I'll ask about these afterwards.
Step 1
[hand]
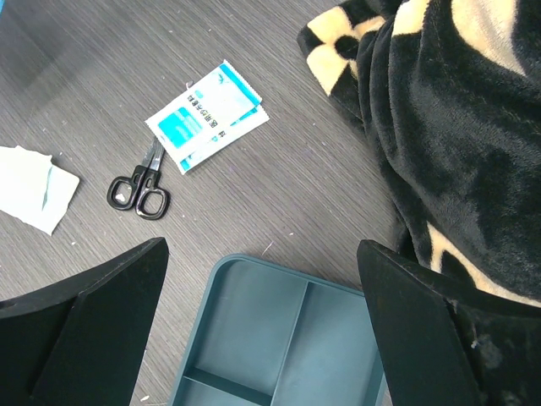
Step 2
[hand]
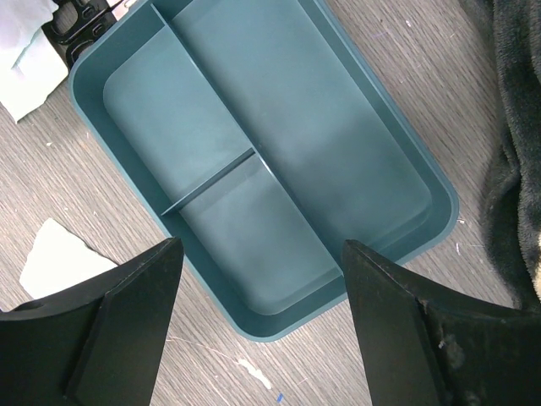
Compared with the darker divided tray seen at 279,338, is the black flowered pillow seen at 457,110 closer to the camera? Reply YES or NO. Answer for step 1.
YES
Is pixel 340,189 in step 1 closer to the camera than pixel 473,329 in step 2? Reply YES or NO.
NO
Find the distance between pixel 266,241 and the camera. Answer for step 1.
30 centimeters
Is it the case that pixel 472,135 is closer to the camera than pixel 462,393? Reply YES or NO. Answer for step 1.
NO
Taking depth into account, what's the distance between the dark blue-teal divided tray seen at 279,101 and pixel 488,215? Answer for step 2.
14 centimeters
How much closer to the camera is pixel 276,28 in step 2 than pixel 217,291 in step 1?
9 centimeters
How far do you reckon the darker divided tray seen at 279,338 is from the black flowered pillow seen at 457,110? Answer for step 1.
22 centimeters
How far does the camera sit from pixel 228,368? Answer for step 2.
25 centimeters
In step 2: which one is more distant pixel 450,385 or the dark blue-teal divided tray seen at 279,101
the dark blue-teal divided tray seen at 279,101
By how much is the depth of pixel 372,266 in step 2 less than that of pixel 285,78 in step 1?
22 centimeters
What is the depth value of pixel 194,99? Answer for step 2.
22 centimeters
